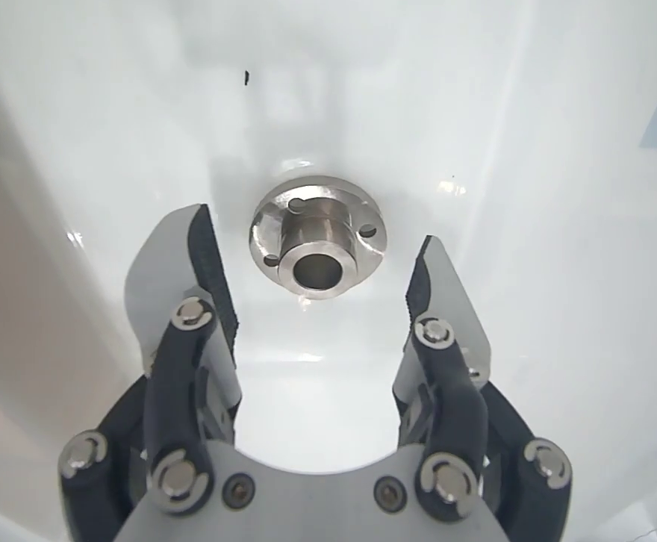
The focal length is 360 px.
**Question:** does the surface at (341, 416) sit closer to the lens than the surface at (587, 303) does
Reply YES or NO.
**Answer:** NO

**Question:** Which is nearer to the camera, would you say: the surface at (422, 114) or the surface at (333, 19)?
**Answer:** surface at (333, 19)

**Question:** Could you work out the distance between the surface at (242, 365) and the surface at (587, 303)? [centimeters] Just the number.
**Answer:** 19.2

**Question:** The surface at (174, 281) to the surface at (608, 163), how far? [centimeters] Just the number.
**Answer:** 16.0

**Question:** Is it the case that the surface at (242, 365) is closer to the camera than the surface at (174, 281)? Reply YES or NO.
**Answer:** NO

